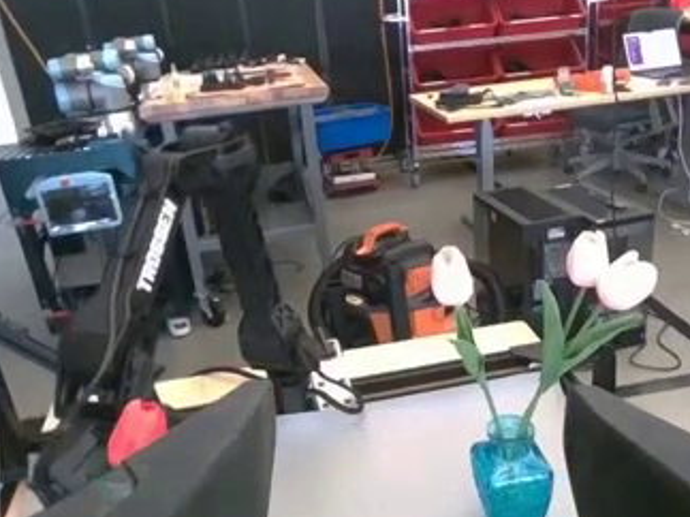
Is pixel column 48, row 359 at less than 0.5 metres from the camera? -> no
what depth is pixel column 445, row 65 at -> 4.37 metres
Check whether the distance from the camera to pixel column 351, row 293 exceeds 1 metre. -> yes
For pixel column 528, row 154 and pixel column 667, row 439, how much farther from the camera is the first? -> 4.48 metres
